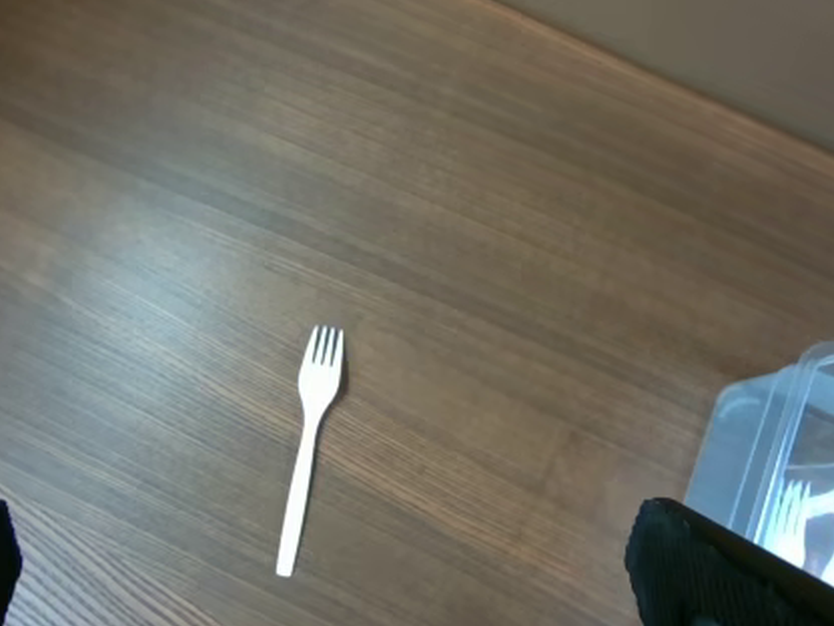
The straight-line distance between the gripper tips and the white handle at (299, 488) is 14.0 inches.
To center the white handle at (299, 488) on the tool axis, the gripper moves 0.8 inches to the left and 9.2 inches down.
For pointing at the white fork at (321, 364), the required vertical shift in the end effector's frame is down.
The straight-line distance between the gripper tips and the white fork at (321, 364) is 14.0 inches.
